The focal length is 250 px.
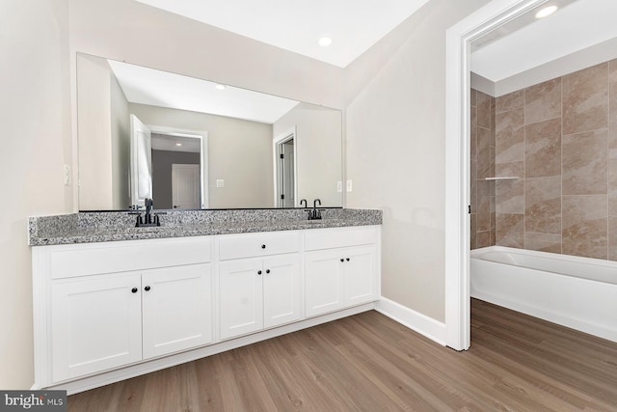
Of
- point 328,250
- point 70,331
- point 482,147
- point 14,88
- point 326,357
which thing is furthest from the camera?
point 482,147

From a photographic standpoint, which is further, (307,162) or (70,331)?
(307,162)

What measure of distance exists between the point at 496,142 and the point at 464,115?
2.13 m

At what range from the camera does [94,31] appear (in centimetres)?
168

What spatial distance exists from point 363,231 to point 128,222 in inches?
73.9

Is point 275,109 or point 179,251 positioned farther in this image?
point 275,109

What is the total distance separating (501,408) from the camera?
46.6 inches

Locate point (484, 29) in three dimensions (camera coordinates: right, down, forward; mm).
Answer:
(1102, -1105, 1537)

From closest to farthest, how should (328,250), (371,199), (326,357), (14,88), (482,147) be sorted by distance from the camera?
1. (14,88)
2. (326,357)
3. (328,250)
4. (371,199)
5. (482,147)

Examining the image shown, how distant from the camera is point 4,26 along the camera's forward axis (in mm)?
978

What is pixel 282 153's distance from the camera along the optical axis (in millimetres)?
2418

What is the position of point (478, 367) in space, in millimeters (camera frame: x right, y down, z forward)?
(1037, 981, 1496)

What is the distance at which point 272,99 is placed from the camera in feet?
7.68

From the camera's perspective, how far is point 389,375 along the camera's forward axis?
1.44m

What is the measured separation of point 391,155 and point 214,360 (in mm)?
2074

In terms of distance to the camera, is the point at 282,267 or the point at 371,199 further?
the point at 371,199

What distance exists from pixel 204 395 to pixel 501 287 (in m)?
2.68

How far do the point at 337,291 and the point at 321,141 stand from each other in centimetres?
155

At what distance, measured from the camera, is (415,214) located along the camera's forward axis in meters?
1.99

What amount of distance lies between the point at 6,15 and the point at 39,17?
1.13 ft

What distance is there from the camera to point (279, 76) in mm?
2391

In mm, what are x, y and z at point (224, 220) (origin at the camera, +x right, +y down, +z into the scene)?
(-725, 124, 2109)

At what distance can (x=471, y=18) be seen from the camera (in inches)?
61.6
